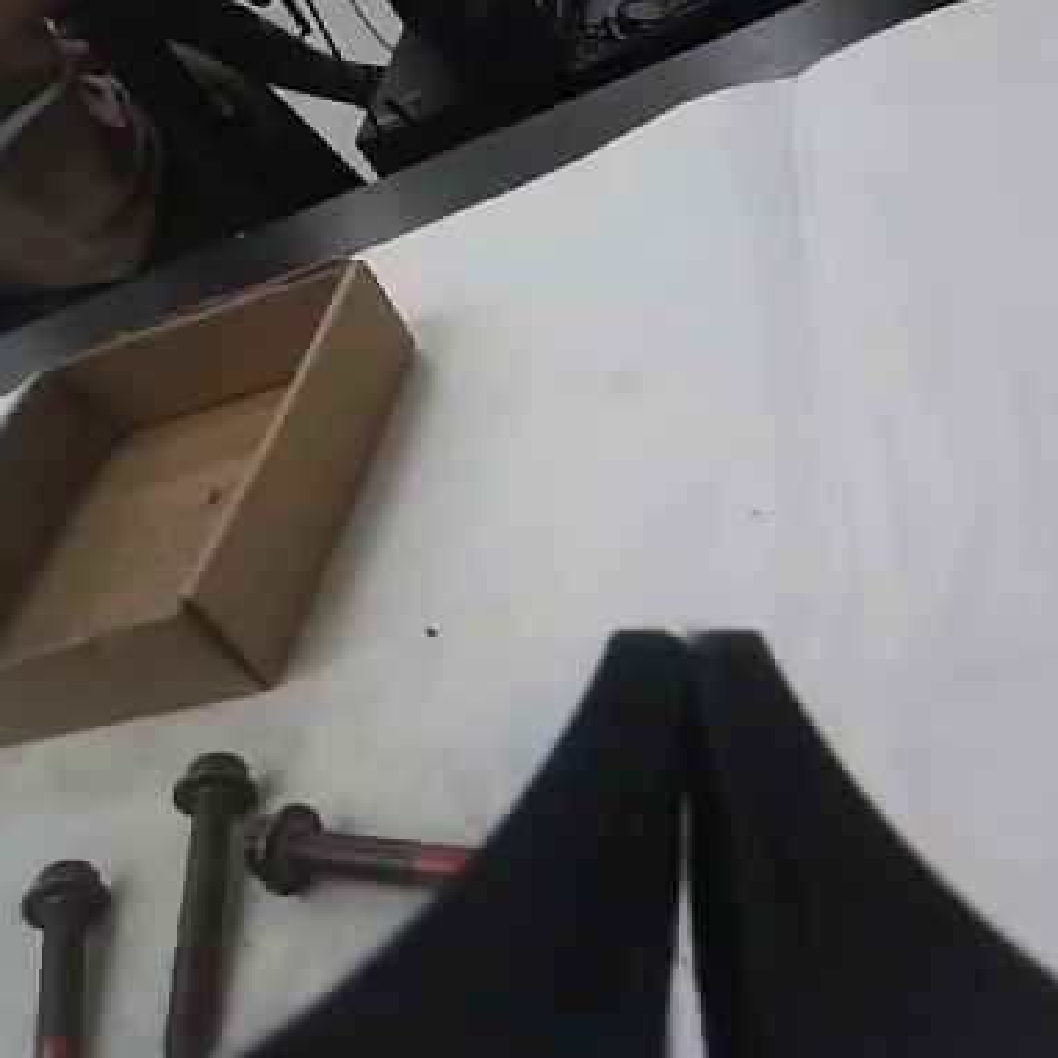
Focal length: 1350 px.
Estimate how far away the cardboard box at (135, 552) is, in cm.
42.4
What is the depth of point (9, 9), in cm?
136.8
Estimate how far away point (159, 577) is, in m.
0.449
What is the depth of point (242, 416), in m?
0.507
